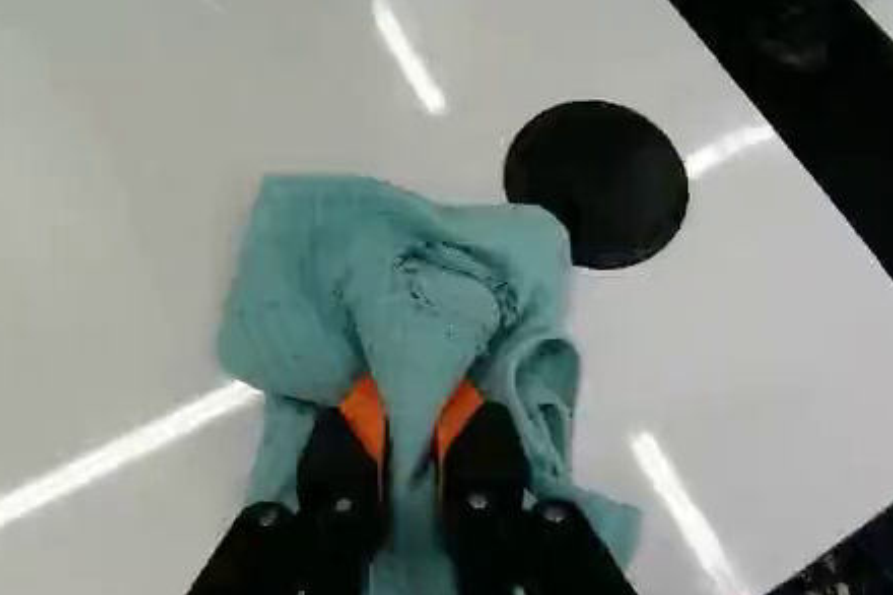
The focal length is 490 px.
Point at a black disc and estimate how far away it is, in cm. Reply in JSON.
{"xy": [599, 183], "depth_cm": 23.6}
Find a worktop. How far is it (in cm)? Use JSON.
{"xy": [47, 208], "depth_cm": 23.0}
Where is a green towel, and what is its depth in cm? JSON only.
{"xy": [291, 273], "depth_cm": 19.9}
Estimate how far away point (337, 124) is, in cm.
24.3
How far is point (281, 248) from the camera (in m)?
0.20
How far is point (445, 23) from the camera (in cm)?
25.9
